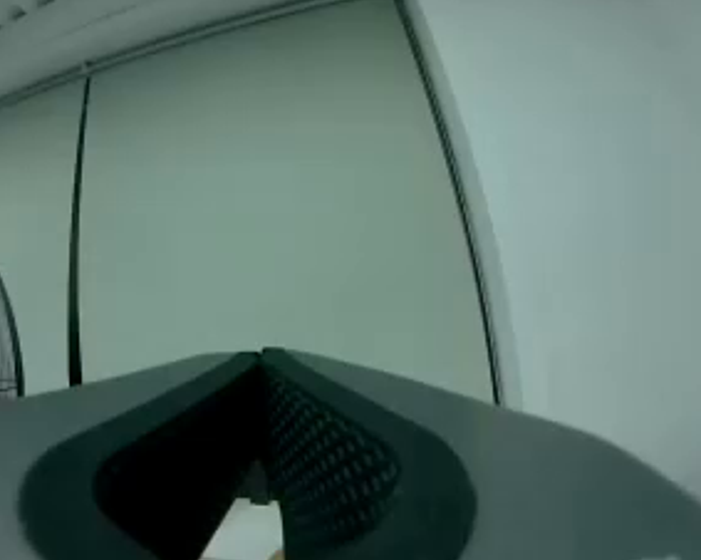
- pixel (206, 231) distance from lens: 4.8 feet
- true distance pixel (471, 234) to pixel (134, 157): 5.0 feet
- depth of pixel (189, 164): 4.9 feet
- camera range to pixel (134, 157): 4.9 feet
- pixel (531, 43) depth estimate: 4.0 feet
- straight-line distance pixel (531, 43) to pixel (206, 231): 4.9 feet
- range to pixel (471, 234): 4.6 feet
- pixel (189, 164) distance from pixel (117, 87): 2.3 feet
